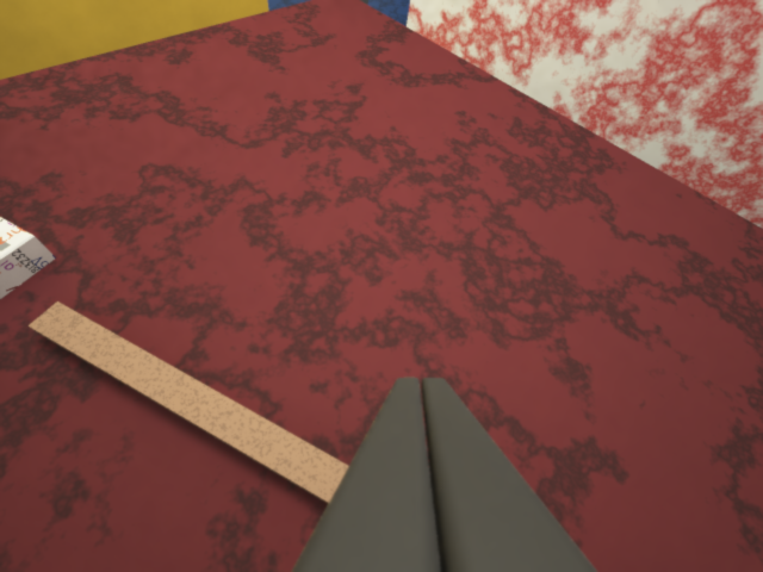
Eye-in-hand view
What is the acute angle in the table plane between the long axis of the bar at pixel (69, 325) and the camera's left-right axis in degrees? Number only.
26

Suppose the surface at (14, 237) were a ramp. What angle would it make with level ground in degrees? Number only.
1

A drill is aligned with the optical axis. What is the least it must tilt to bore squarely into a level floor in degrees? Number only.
34

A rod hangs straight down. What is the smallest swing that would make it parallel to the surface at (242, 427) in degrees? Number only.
90

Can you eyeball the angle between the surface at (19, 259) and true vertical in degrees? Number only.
0

